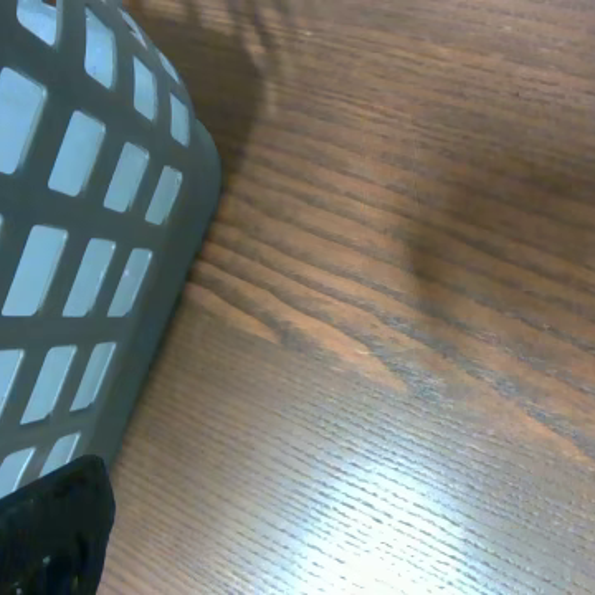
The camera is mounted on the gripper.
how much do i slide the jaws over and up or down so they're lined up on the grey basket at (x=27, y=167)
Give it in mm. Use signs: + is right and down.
-77, -45
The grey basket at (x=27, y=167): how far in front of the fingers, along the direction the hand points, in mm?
53
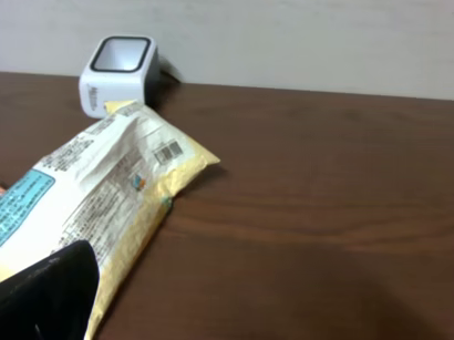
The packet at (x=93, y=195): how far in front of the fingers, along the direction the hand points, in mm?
157
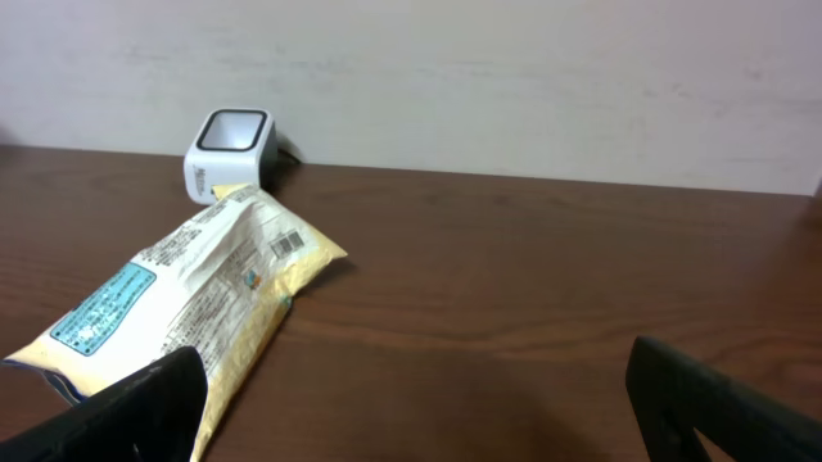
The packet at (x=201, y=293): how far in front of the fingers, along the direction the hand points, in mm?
158
